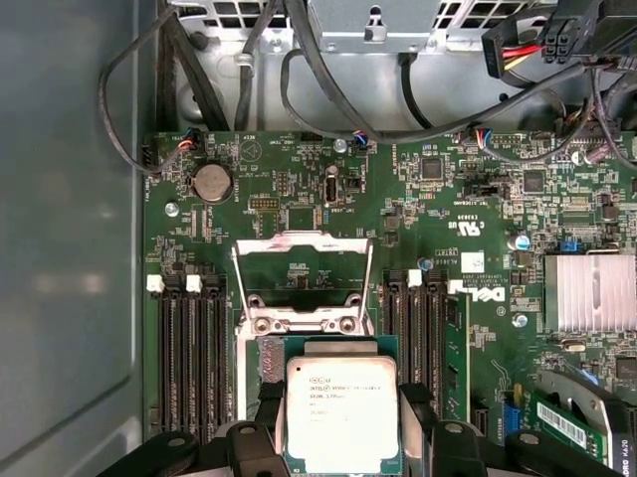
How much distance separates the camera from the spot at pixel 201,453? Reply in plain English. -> The spot at pixel 201,453 lies at roughly 101 mm from the camera.
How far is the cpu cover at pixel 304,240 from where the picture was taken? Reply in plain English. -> Seen from the camera, the cpu cover at pixel 304,240 lies at a depth of 217 mm.
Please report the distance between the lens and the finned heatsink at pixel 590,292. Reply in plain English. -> The distance from the camera to the finned heatsink at pixel 590,292 is 208 mm.
